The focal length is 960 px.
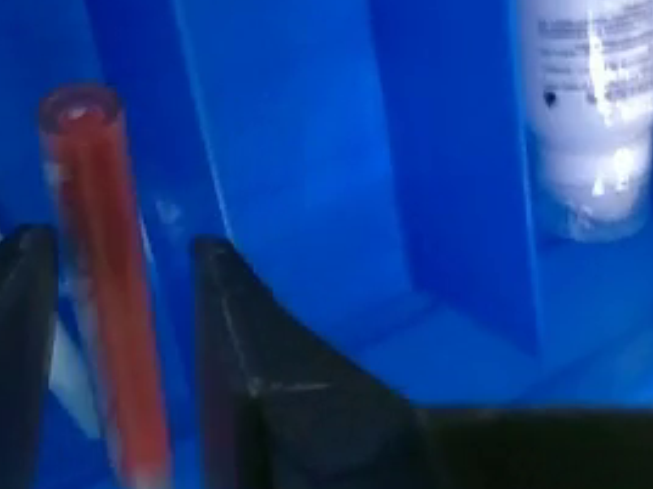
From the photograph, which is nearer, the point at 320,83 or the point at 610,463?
the point at 610,463

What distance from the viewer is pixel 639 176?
0.31 metres

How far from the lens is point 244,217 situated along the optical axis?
27.5 centimetres

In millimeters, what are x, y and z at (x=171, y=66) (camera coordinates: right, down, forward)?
(-32, -37, 193)

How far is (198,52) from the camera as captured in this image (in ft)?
0.82

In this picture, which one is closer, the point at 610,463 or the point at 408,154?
the point at 610,463

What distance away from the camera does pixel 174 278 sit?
24.9 cm

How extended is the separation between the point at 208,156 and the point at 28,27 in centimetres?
6.2

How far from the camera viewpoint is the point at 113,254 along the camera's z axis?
0.498 feet

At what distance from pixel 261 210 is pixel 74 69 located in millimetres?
74

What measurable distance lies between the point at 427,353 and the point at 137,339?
0.15 meters

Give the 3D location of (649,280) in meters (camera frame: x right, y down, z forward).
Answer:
(0.094, 0.010, 0.306)

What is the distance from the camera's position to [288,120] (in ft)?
0.90

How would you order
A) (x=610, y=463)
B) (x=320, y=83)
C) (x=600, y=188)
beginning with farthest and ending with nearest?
(x=600, y=188), (x=320, y=83), (x=610, y=463)

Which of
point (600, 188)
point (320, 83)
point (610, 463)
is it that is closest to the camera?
point (610, 463)

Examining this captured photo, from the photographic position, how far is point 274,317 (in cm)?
10.7

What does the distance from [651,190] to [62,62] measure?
0.20m

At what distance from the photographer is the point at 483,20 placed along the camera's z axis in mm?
236

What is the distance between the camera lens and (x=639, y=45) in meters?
0.28

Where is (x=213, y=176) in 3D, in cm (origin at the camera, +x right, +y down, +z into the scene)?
(-2.4, -1.4, 19.8)

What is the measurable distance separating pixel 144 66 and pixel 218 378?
13.0 cm

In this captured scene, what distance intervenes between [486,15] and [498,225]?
0.06 meters
